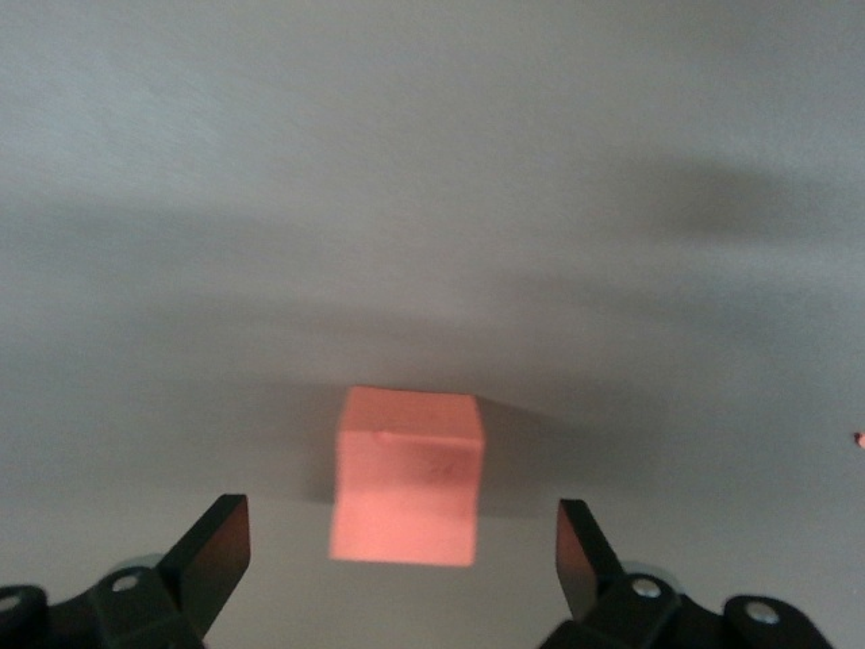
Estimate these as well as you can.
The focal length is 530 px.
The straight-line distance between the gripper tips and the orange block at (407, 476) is 58 mm.
